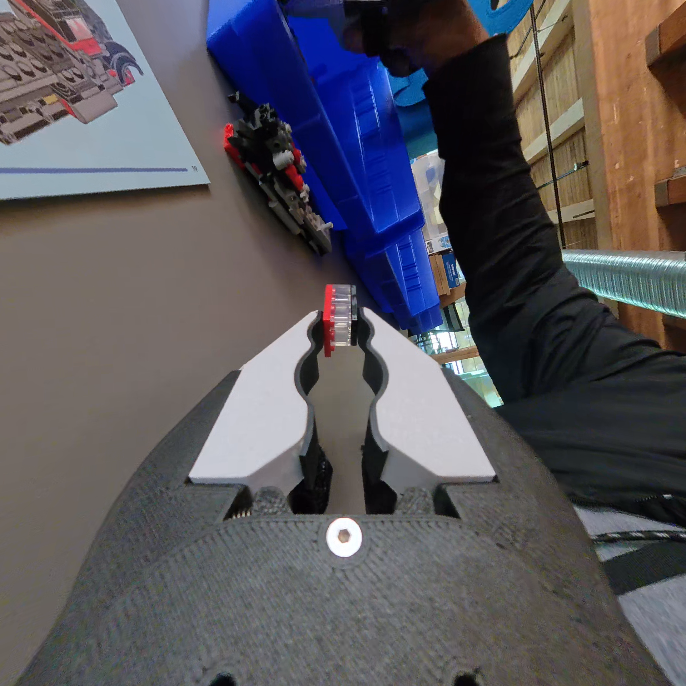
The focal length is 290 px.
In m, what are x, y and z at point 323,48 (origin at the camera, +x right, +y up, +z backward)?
(-0.025, 0.391, -0.382)

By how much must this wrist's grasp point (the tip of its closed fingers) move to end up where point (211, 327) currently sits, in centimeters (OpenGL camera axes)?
(-5.8, -0.9, 2.6)

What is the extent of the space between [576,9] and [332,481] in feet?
15.43

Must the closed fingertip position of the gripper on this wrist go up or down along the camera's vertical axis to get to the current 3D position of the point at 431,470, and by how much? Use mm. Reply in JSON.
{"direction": "down", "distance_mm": 45}

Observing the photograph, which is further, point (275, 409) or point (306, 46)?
point (306, 46)

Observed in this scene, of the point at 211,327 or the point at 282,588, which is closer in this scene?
the point at 282,588

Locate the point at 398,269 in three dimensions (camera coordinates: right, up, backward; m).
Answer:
(0.106, 0.140, -0.547)

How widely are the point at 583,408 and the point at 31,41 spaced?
0.44 meters

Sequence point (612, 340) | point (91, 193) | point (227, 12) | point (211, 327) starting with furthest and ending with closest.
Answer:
point (612, 340) > point (227, 12) > point (211, 327) > point (91, 193)

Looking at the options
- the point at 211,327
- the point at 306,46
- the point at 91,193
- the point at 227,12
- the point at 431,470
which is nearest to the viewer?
the point at 431,470

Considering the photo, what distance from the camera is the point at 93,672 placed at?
3.7 centimetres

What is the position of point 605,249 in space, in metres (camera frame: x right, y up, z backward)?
(2.883, 1.028, -3.166)

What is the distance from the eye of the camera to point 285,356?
101 millimetres

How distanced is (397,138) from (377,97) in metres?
0.08

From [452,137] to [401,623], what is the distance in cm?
42.8

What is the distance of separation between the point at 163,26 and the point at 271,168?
7.4 centimetres

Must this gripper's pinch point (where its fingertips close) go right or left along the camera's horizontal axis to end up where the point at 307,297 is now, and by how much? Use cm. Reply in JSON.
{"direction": "left", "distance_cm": 2.9}

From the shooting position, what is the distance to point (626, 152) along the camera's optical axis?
277.6 cm

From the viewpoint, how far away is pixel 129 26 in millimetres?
121

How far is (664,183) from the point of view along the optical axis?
2.68 meters

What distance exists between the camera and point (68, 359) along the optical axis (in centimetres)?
7.6

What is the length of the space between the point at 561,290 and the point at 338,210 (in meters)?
0.29

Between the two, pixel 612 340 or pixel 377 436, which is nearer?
pixel 377 436

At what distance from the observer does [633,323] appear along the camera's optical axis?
3.16 m

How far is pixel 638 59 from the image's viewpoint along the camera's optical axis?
101.56 inches

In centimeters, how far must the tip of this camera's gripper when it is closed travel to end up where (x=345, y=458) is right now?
13.5

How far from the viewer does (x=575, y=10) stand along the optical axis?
2.74 metres
